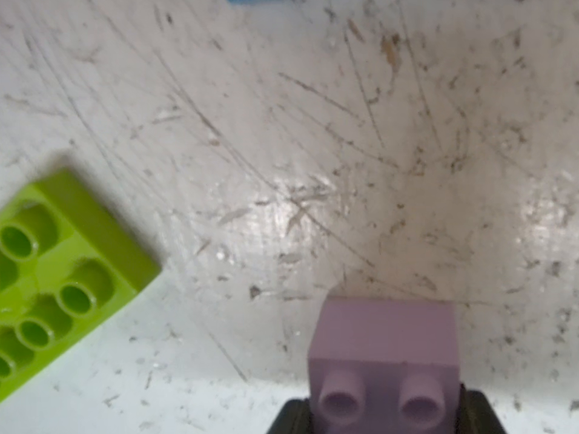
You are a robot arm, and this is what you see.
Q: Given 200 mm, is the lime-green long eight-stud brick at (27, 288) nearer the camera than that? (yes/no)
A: yes
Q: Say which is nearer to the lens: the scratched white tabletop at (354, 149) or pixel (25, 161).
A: scratched white tabletop at (354, 149)
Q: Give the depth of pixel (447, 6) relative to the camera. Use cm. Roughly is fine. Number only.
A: 7
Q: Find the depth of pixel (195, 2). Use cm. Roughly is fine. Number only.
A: 9
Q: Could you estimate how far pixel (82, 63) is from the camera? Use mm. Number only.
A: 100
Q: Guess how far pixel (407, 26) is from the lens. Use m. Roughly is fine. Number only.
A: 0.08
